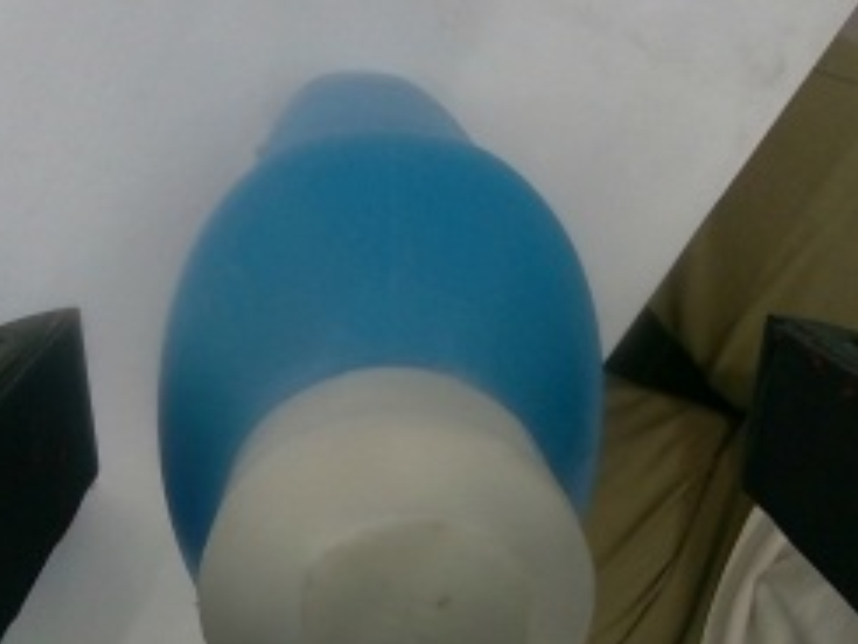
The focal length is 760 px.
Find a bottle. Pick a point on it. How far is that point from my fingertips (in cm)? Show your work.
Where the fingertips would meet: at (404, 346), depth ≈ 11.4 cm
Bottle: at (383, 372), depth ≈ 5.7 cm
Ahead = object depth - fingertip depth = 5.7 - 11.4 = -5.7 cm
Right of the fingertips ≈ -0.6 cm
Down from the fingertips ≈ -0.2 cm
Total distance = sqrt(ahead^2 + right^2 + down^2) = sqrt((-5.7)^2 + (-0.6)^2 + (-0.2)^2) = 5.7 cm
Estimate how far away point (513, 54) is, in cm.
23.4
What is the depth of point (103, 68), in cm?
23.4
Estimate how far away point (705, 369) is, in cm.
45.8
